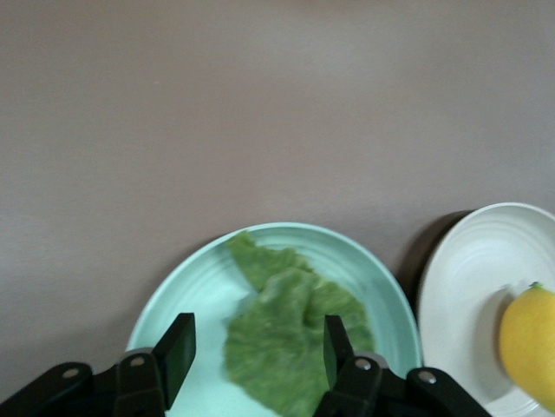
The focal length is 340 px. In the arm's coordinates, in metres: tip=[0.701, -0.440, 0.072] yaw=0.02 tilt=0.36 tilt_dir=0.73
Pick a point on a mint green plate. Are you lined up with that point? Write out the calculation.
Mint green plate: at (206, 286)
Where the gripper would land: (238, 318)
Offset right in the image: about -0.022 m
Offset up in the image: about 0.022 m
Image right, in the arm's axes = (cos(yaw), sin(yaw)) = (cos(0.02), sin(0.02)) = (1.000, 0.020)
Image up, in the arm's axes = (-sin(yaw), cos(yaw)) = (-0.020, 1.000)
Move = offset right * image right + offset up * image up = -0.022 * (1.000, 0.020) + 0.022 * (-0.020, 1.000) = (-0.022, 0.022) m
Goal = tip + move = (0.701, -0.440) + (-0.022, 0.022) = (0.679, -0.418) m
Distance to move = sqrt((-0.022)^2 + 0.022^2) = 0.031 m
Lined up (within 0.02 m)? 0.031 >= 0.02, so no
